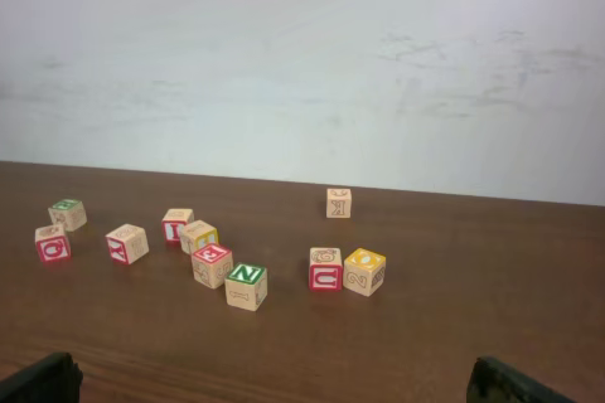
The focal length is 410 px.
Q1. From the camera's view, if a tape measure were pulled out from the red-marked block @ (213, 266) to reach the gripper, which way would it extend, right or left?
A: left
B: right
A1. B

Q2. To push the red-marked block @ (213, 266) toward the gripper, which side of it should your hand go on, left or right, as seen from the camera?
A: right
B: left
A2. B

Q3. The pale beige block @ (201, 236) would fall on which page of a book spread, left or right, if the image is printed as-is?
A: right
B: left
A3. B

